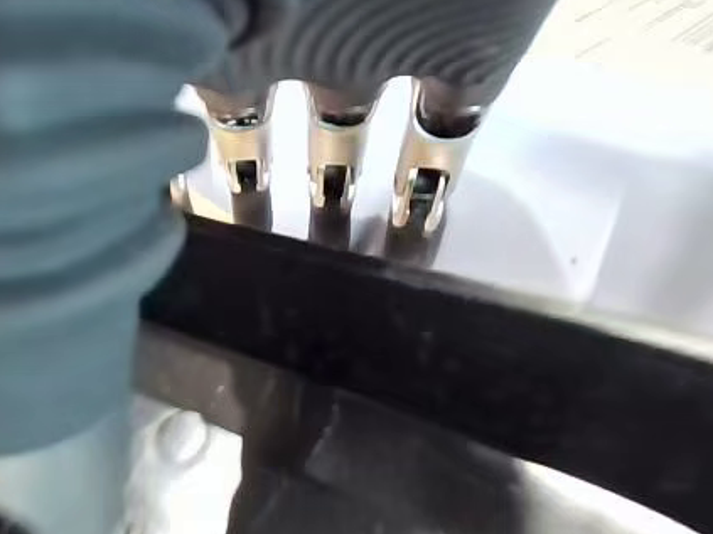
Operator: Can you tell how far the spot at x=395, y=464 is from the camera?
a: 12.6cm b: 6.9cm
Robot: a
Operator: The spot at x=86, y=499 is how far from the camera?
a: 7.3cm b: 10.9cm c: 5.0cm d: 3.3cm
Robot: a
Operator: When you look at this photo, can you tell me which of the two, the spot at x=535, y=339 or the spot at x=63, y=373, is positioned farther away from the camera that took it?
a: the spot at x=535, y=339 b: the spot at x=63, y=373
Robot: a
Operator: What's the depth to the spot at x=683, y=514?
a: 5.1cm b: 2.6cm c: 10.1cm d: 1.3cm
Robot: c
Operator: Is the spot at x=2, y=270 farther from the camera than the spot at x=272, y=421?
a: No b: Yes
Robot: a
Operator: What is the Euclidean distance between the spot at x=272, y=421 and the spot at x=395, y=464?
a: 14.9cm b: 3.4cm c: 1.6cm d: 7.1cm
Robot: b
